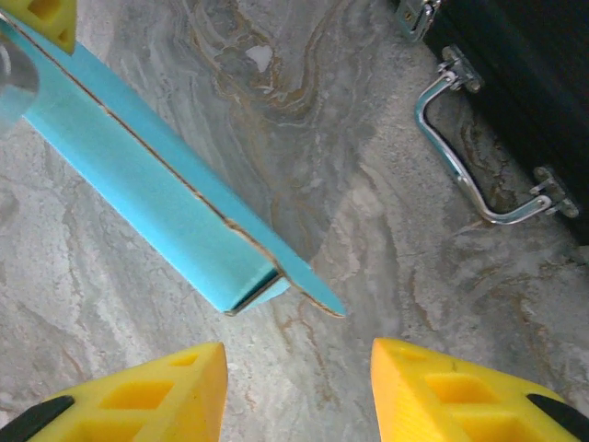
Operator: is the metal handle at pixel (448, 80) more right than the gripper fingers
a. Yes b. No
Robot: a.
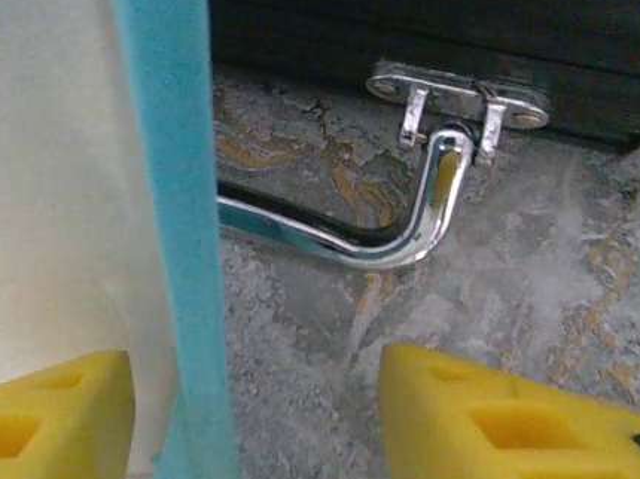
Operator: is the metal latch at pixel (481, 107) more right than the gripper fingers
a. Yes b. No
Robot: a.
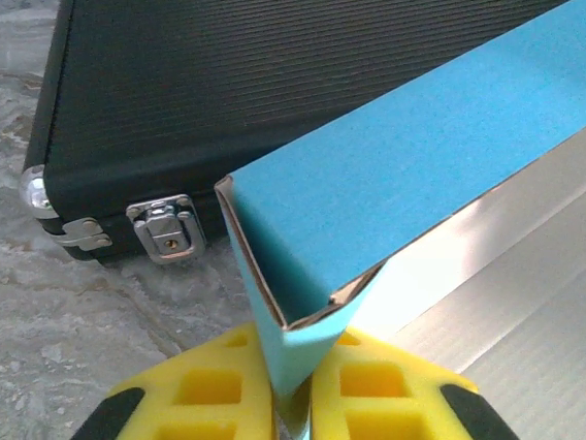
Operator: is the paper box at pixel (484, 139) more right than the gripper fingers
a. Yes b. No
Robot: a.
